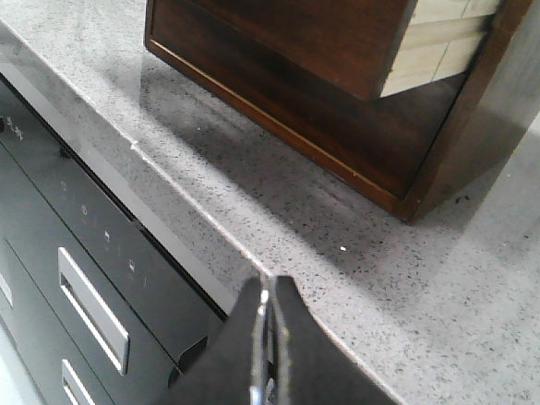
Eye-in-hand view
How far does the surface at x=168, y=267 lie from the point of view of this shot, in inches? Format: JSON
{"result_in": 14.6}
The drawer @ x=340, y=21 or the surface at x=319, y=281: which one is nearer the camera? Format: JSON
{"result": "drawer @ x=340, y=21"}
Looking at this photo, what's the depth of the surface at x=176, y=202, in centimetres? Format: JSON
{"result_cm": 32.1}
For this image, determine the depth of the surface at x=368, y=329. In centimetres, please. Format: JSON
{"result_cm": 25.1}
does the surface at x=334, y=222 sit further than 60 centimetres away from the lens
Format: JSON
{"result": false}
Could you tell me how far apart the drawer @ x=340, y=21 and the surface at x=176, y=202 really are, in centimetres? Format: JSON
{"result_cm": 17.2}
